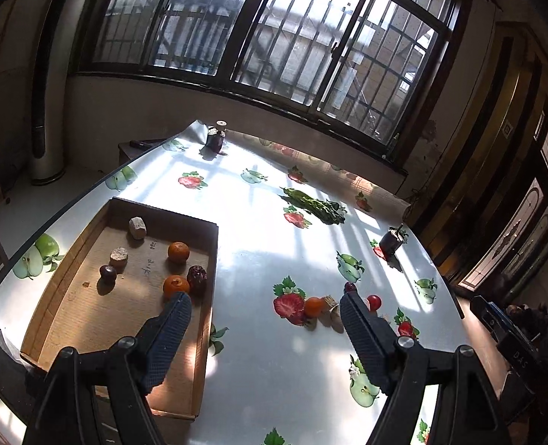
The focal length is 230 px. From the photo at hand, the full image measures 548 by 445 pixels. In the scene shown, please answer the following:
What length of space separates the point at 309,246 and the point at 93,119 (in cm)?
184.5

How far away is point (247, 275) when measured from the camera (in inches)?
14.53

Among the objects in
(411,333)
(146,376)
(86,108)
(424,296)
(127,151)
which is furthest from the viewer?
(86,108)

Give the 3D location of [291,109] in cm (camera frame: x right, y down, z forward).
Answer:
(11.8, -72.5, 136.6)

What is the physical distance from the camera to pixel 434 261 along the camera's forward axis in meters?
1.40

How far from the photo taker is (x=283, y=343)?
29.1 centimetres

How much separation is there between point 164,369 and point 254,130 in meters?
1.43

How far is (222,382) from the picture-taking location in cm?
21.8

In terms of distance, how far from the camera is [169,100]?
1.23 meters

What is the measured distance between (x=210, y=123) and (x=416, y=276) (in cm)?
135.1

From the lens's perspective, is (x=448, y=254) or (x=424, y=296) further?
(x=448, y=254)

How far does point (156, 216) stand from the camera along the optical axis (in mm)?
356

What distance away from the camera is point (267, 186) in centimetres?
64.8

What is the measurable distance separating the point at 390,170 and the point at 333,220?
1.07 meters

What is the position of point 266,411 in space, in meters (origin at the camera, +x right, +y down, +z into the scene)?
(-0.007, 0.219, 0.204)

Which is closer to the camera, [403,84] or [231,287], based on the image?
[231,287]

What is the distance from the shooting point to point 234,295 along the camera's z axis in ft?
1.07

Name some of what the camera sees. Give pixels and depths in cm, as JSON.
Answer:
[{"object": "shallow cardboard tray", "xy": [78, 278], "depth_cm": 22.9}, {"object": "red date", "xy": [196, 278], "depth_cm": 29.7}, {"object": "dark plum", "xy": [108, 273], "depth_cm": 24.2}]
